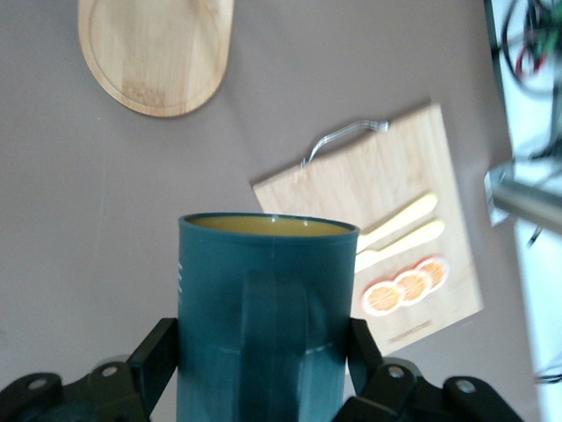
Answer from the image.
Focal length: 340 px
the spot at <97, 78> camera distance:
33.0 centimeters
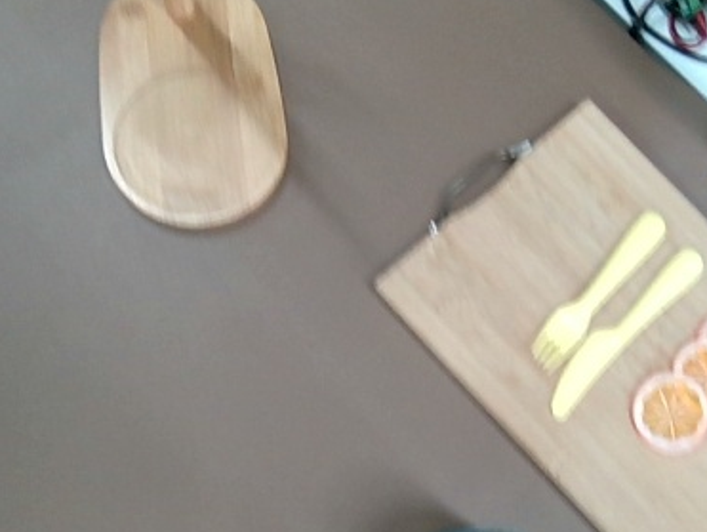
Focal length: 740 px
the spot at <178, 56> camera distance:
60.2 centimeters
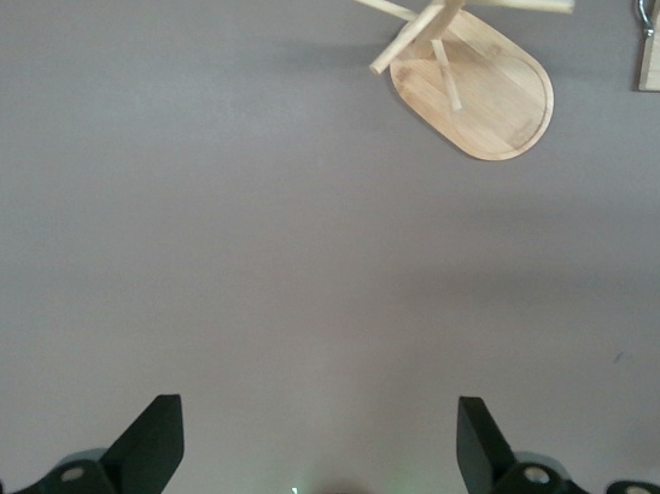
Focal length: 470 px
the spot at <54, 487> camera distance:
10.3 centimeters
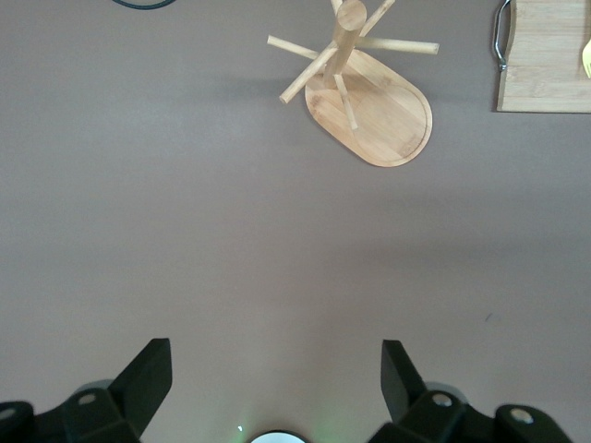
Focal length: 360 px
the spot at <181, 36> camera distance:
56.7 centimeters
